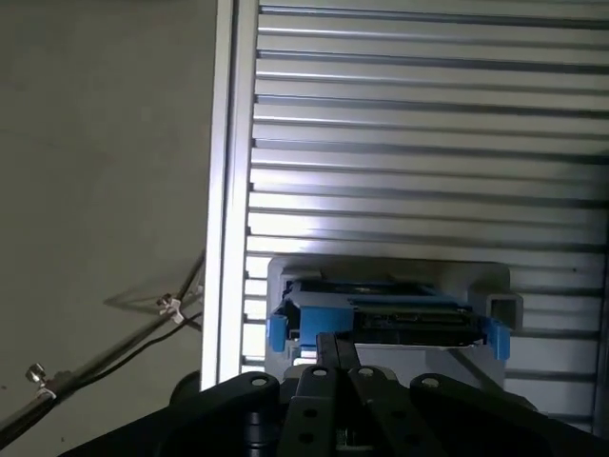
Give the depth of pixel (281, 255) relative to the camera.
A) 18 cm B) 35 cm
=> B
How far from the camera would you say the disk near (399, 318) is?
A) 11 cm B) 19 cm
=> B
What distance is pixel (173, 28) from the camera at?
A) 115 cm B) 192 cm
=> A
